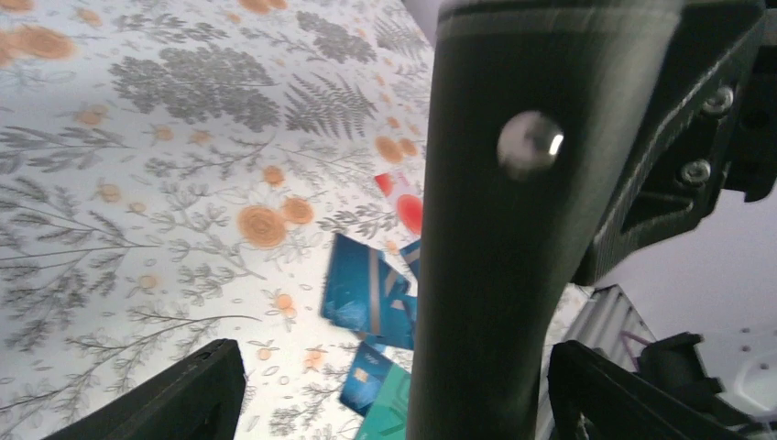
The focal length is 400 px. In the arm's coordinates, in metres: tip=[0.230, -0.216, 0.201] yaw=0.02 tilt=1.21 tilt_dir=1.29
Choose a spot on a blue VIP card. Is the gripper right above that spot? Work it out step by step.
Blue VIP card: pixel (370, 366)
Going straight down, the gripper lands at: (397, 362)
Offset right in the picture ~ 0.123 m (as if seen from straight overhead; perspective puts the point's pixel left of the landing spot)
Offset up in the picture ~ 0.075 m
Picture right, in the arm's axes = (cos(yaw), sin(yaw)) = (cos(0.02), sin(0.02)) = (1.000, 0.020)
Picture up, in the arm's axes = (-sin(yaw), cos(yaw)) = (-0.020, 1.000)
Move = offset right * picture right + offset up * picture up = 0.123 * (1.000, 0.020) + 0.075 * (-0.020, 1.000) = (0.121, 0.077) m
New position = tip + move = (0.230, -0.216) + (0.121, 0.077) = (0.351, -0.139) m
Distance to move = sqrt(0.121**2 + 0.077**2) = 0.143 m
Lined up (within 0.02 m)? 0.143 >= 0.02, so no
